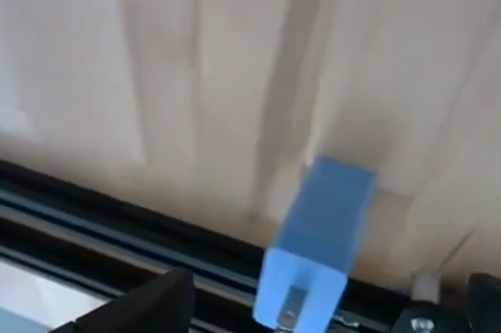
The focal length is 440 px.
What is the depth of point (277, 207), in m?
0.205
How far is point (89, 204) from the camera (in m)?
0.232
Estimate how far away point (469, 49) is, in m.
0.135
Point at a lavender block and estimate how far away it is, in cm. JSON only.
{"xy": [316, 247], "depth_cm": 14.4}
